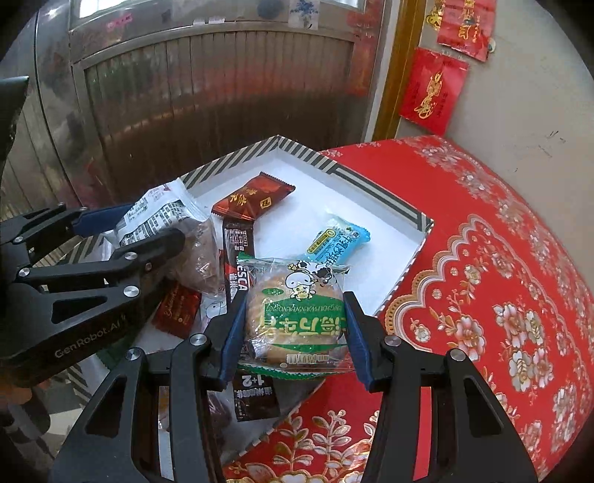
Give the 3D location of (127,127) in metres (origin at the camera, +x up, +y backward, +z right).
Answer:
(0.213, -0.300, -0.308)

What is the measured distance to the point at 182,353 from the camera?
65 mm

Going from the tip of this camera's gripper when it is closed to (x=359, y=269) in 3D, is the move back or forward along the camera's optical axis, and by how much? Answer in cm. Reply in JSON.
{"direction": "forward", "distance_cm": 6.9}

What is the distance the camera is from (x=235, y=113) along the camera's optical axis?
0.420m

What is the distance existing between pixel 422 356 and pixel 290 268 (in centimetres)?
7.4

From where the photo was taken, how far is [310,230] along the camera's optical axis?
0.735ft

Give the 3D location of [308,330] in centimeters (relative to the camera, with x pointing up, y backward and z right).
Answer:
(-3.9, -9.7, 0.6)

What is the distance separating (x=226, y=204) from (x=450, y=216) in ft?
0.957

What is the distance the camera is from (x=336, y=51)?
0.405m

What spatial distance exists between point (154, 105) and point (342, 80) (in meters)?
0.461

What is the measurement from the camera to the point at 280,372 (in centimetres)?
8.8

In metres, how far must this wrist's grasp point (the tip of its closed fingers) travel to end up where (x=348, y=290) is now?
0.071

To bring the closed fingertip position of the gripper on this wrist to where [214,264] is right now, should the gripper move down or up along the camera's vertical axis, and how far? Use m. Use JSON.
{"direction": "up", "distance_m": 0.022}

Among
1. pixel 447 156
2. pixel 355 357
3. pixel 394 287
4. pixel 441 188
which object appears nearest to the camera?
pixel 355 357

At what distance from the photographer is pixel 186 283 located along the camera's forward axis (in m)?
0.158

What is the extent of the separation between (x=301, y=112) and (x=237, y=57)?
22.3cm

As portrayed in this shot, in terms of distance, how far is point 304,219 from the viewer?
233 millimetres

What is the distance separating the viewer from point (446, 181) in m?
0.330

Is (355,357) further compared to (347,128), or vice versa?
(347,128)

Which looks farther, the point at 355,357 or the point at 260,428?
the point at 260,428

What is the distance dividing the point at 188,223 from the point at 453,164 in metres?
0.510

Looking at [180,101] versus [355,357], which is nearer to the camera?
[355,357]

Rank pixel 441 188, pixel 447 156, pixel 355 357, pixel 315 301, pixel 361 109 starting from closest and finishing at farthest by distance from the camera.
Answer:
pixel 355 357, pixel 315 301, pixel 441 188, pixel 447 156, pixel 361 109

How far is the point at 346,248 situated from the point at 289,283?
88 mm

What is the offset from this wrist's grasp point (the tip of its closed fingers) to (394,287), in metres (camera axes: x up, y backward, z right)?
(0.005, -0.020, 0.070)

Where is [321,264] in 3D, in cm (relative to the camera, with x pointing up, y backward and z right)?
(-1.1, -11.5, 1.4)

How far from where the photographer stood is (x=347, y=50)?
0.415m
